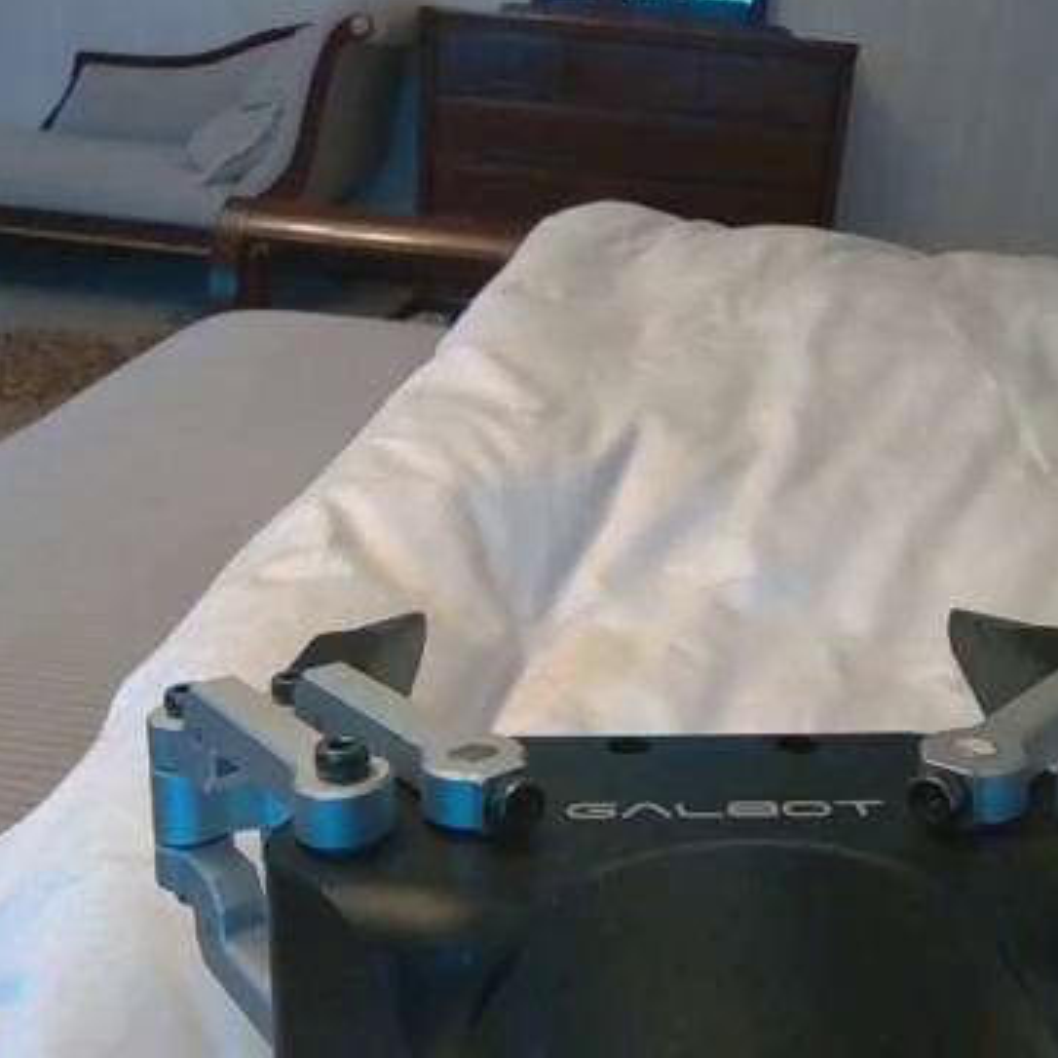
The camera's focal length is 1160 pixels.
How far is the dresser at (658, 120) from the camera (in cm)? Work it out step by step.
Real span ≈ 112.6 cm
Endpoints: (422, 113), (846, 127)
Span in pixels = sqrt((846 - 422)^2 + (127 - 113)^2) = 424 px
Distance = focal length * real span / span in pixels = 1160 * 112.6 / 424 = 308.1 cm
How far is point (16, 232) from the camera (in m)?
2.991
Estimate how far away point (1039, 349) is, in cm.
113.3
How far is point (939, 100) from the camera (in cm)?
346.3
